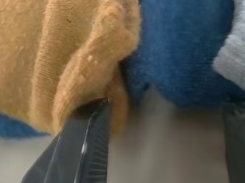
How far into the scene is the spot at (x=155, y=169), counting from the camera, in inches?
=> I'd say 4.2 in.
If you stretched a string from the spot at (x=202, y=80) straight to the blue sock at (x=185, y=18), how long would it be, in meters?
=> Roughly 0.021 m.
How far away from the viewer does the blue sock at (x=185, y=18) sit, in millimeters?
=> The blue sock at (x=185, y=18) sits about 97 mm away.
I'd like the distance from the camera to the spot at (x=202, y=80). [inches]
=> I'd say 3.6 in.
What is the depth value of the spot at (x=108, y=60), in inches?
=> 3.4 in.
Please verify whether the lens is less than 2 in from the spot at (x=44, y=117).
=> no
